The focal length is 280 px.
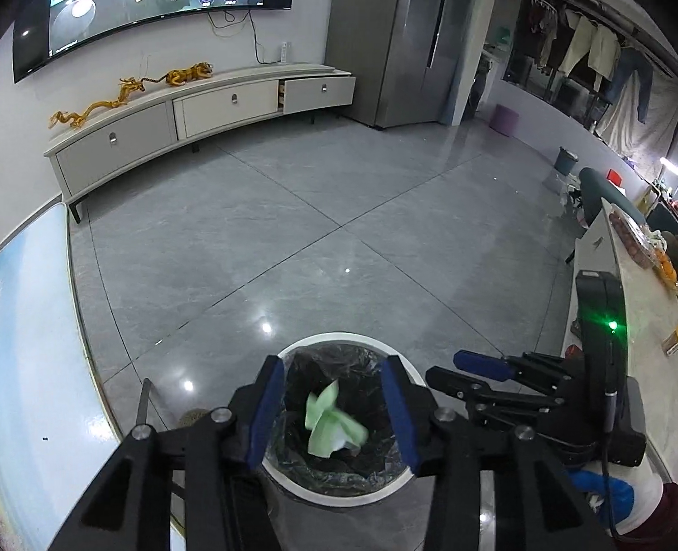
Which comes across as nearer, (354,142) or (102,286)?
(102,286)

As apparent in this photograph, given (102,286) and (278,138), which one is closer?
(102,286)

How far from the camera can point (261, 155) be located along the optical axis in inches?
50.11

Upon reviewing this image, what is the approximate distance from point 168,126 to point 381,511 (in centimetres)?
156.4

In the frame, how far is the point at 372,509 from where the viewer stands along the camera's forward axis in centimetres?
42.1

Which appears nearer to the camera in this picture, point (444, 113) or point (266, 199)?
point (266, 199)

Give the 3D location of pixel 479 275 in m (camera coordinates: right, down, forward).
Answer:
(0.505, -0.005, 0.909)

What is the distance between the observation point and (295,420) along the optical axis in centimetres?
33.7

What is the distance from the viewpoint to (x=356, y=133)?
1.611 metres

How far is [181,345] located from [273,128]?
1432 millimetres

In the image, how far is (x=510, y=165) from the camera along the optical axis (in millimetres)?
1871

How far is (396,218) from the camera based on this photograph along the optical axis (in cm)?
104.2

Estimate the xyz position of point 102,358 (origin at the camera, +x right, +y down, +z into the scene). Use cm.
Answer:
(-64.3, 21.5, 52.4)

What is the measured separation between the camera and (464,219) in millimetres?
1133

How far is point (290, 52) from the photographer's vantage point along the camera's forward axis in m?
1.374

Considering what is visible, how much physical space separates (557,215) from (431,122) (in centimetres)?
135.1

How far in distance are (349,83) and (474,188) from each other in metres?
1.027

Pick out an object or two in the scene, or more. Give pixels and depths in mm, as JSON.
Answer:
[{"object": "bin", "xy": [344, 341], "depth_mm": 389}]
